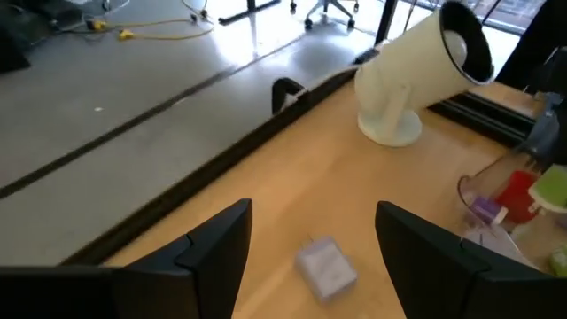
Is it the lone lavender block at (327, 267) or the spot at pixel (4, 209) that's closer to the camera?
The lone lavender block at (327, 267)
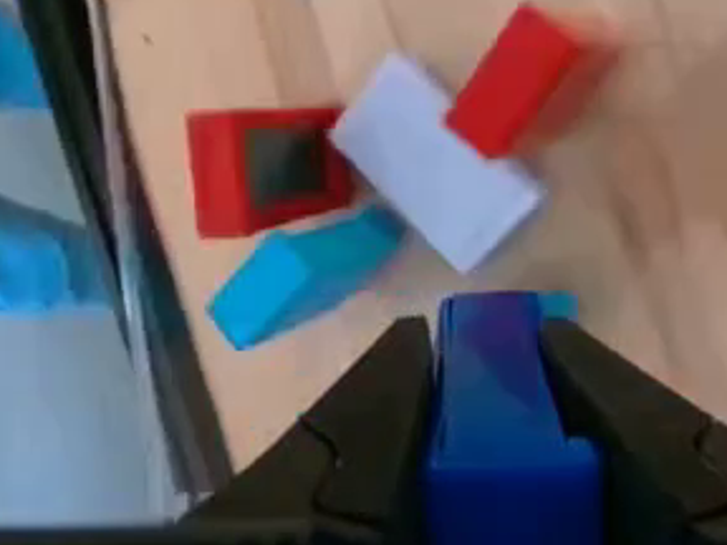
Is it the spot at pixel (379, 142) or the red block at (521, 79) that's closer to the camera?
The red block at (521, 79)
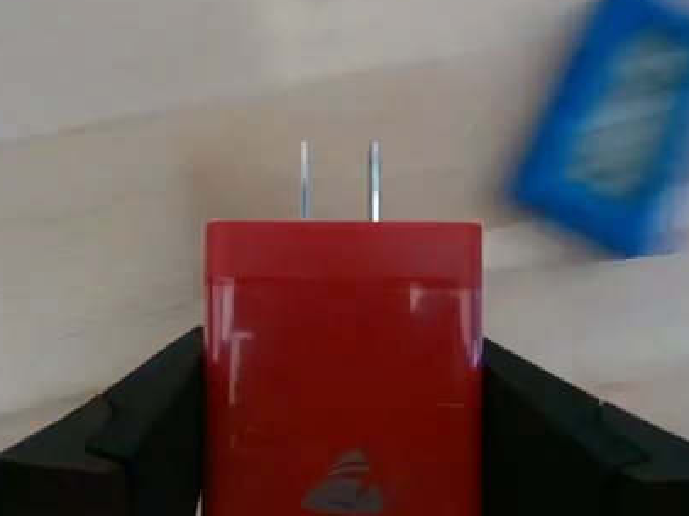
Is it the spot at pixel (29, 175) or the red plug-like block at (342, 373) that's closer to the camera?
The red plug-like block at (342, 373)
